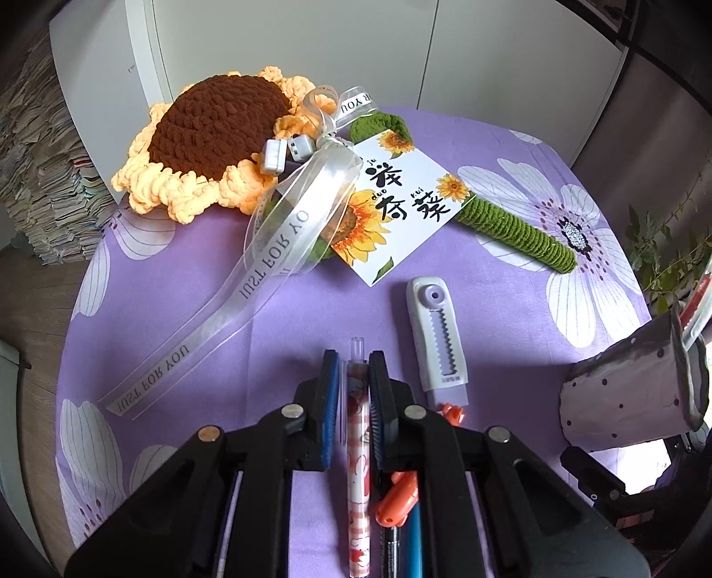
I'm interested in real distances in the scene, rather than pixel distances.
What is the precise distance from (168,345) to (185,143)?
0.145 meters

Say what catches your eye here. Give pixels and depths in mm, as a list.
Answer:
- purple tablecloth [285,320]: 156 mm
- white correction tape [438,343]: 143 mm
- orange-capped pen [396,500]: 94 mm
- pink-patterned pen [358,449]: 109 mm

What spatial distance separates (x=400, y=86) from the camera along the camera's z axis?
44.0 cm

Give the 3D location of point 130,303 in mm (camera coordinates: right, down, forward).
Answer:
(-170, 9, 152)

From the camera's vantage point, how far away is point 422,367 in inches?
5.48

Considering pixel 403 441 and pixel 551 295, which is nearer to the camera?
pixel 403 441

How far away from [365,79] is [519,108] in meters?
0.378

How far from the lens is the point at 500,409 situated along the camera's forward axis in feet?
0.448

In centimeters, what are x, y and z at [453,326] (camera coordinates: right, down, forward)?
(5.4, 2.0, 14.6)

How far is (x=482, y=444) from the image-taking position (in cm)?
6.7

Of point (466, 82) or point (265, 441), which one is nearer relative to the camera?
point (265, 441)

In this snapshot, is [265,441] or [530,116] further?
[530,116]

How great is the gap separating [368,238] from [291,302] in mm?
60

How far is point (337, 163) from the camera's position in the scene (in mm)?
140

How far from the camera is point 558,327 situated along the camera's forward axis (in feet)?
0.547

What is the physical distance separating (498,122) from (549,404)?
2.125 ft

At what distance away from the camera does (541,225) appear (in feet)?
0.715

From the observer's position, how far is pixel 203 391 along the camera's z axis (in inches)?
5.15
